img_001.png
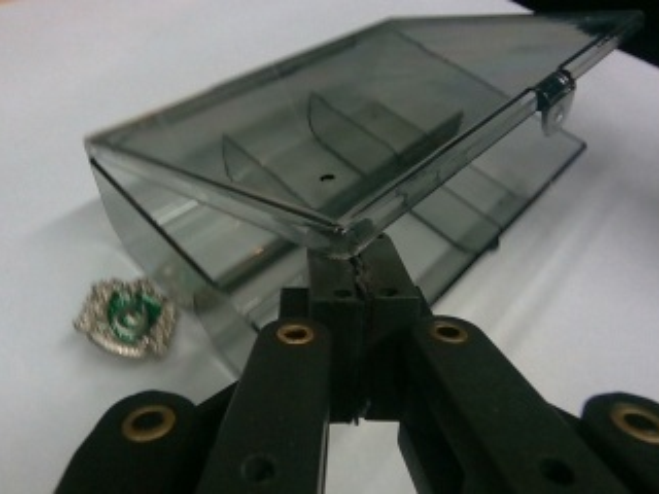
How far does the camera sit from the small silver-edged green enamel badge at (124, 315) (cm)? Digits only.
16
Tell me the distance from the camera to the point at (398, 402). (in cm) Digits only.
8
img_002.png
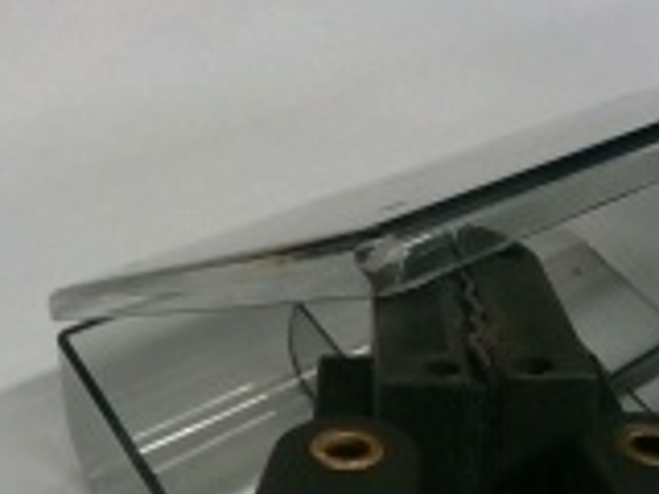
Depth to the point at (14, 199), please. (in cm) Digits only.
27
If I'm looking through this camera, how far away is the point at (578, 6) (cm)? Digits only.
42
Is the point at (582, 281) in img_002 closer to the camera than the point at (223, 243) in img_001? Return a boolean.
False
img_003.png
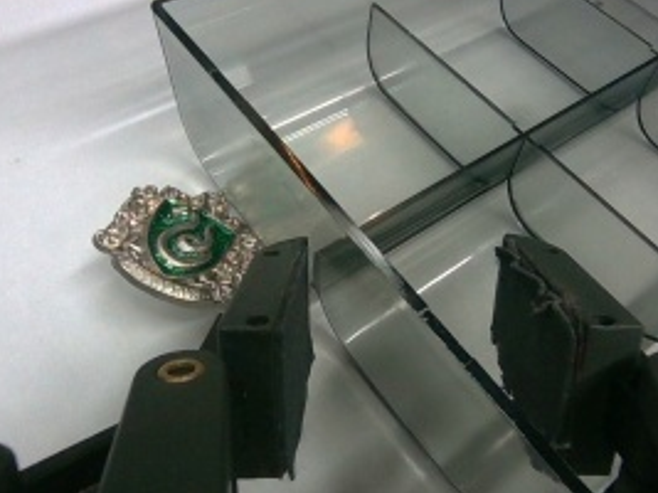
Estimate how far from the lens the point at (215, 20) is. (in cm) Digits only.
13
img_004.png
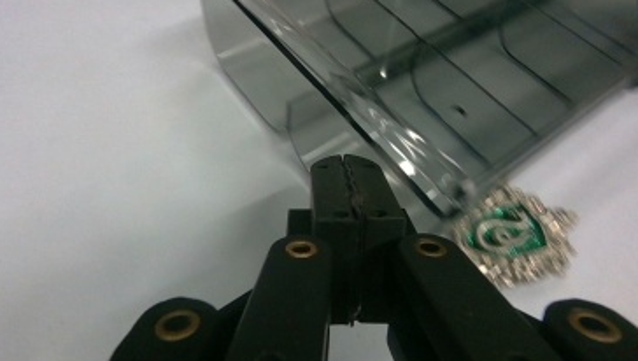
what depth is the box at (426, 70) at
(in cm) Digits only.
17
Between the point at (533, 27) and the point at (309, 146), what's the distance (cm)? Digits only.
14
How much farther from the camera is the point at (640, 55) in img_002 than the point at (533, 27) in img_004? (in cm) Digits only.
20
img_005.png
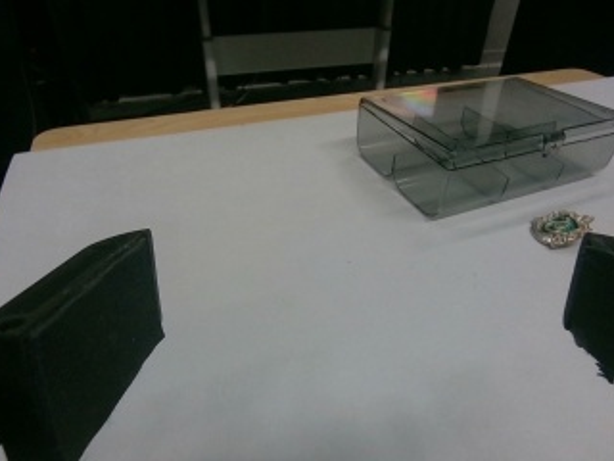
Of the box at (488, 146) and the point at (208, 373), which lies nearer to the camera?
point at (208, 373)
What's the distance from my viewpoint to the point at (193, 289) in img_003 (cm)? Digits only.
12
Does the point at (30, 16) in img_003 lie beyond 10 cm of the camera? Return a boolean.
True
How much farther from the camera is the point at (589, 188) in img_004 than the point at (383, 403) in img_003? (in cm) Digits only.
3
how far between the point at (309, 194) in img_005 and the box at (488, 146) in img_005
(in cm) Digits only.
13
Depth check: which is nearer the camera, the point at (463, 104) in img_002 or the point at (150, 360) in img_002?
point at (150, 360) in img_002
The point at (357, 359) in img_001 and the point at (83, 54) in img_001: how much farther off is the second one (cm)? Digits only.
19
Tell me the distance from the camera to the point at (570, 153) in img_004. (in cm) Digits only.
16
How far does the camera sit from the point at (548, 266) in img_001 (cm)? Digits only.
23
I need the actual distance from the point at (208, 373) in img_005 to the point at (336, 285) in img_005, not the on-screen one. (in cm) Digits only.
9
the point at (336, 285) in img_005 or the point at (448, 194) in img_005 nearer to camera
point at (336, 285) in img_005
